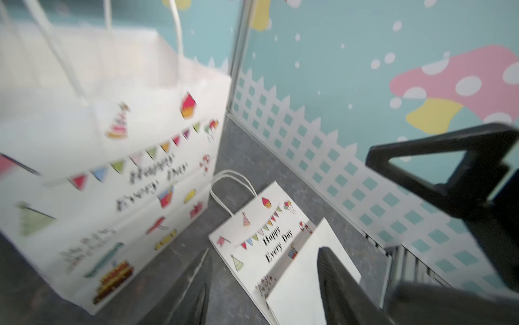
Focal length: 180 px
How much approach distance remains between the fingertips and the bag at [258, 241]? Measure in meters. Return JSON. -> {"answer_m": 0.195}
